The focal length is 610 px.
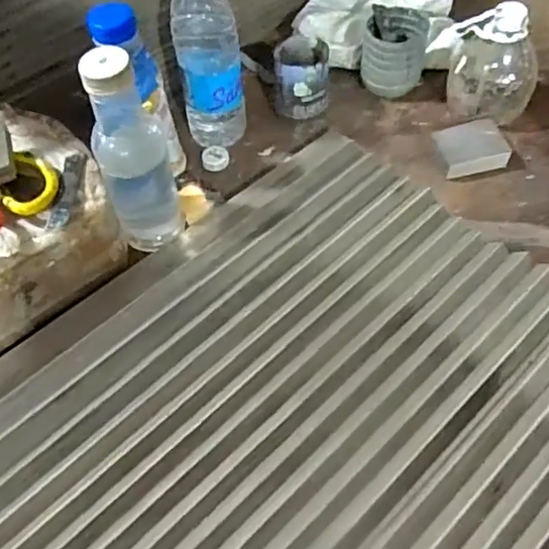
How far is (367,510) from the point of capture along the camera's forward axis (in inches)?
16.70

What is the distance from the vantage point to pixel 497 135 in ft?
2.140

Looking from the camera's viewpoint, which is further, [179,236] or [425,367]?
[179,236]

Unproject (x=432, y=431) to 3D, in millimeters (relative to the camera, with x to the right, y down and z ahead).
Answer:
(115, 115, 455)

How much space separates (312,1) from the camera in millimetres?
764

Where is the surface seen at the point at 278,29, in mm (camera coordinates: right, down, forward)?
(4, -318, 786)

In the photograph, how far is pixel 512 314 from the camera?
1.631 ft

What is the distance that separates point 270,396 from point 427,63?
47.1cm

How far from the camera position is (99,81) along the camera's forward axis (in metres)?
0.452

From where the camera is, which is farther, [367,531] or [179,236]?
[179,236]

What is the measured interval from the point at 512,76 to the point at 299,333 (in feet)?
1.210

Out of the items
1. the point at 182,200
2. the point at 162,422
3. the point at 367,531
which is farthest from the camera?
the point at 182,200

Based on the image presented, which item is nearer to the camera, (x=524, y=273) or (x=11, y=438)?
(x=11, y=438)

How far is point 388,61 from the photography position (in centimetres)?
68.2

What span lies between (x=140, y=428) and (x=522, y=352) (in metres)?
0.299

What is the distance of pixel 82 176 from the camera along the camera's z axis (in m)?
0.530

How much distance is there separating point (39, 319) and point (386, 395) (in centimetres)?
30.8

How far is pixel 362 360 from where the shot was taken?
487 mm

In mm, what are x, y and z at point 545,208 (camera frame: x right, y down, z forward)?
(269, -66, 618)

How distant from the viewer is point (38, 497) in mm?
436

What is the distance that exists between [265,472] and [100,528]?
4.80 inches

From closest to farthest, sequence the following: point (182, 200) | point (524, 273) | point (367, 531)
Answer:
1. point (367, 531)
2. point (524, 273)
3. point (182, 200)

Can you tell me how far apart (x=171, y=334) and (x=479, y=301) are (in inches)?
10.04
